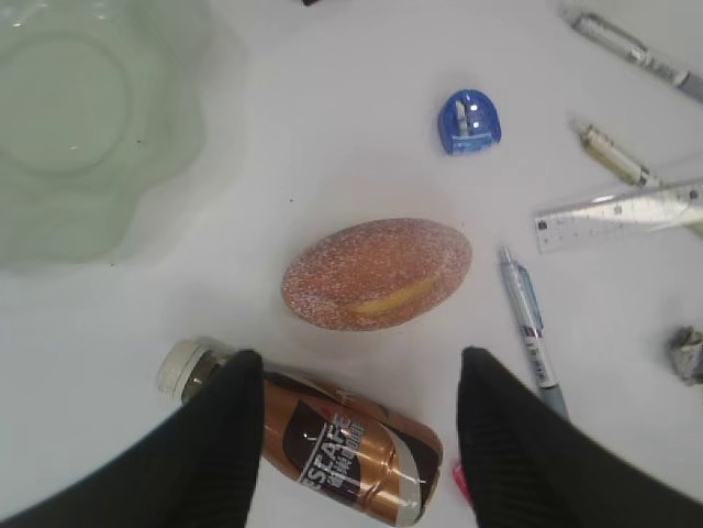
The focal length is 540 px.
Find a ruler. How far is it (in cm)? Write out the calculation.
Location: (672, 206)
Edges: (617, 195), (624, 235)
Size in pixels = √((624 - 617)² + (235 - 195)²) = 41 px
Actual size ≈ 2.7 cm
Distance from the camera = focal length · actual size / size in pixels = 540 · 2.7 / 41 = 35.6 cm
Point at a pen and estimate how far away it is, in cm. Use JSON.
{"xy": [516, 277], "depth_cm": 34.9}
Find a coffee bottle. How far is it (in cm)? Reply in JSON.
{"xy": [337, 442], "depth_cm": 29.0}
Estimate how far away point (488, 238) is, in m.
0.359
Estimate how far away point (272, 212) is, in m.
0.354
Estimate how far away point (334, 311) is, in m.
0.303
